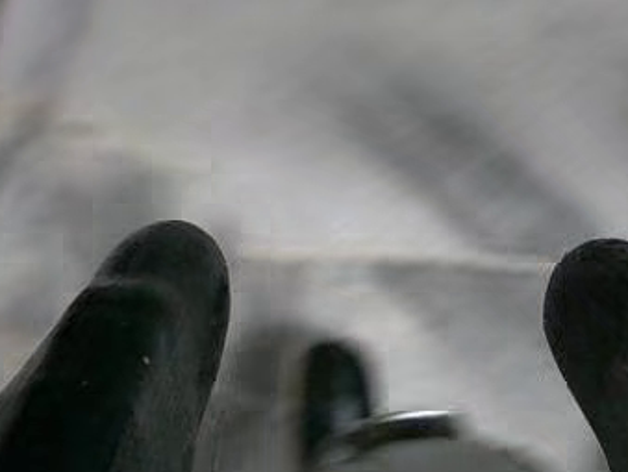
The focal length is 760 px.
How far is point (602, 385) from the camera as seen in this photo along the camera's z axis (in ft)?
0.29

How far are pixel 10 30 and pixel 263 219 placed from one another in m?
0.28

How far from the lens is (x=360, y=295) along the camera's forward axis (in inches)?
25.01

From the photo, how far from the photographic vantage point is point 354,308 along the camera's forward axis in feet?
2.08

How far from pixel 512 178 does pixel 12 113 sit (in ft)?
1.43

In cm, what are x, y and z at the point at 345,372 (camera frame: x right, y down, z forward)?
(2.1, 9.1, 50.9)

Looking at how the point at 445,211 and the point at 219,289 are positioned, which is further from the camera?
the point at 445,211

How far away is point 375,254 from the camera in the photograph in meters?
0.64

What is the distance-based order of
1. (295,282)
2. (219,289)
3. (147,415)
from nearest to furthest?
(147,415) < (219,289) < (295,282)

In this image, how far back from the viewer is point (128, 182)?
643mm

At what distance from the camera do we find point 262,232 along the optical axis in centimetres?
64.1

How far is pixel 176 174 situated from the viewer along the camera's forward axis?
0.65 meters

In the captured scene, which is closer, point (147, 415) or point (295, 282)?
point (147, 415)

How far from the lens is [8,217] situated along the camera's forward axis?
63.6cm

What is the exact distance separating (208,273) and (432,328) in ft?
1.82

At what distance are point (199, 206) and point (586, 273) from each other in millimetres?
565

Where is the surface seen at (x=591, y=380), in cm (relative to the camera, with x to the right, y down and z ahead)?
(3.4, 1.8, 9.3)

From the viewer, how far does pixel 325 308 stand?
63.4 cm

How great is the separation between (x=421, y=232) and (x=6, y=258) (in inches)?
13.57

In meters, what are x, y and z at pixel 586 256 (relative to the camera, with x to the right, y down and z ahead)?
(0.034, 0.003, 0.095)

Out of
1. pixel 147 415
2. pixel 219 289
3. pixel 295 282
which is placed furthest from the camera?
pixel 295 282

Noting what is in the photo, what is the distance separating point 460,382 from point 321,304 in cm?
13.1
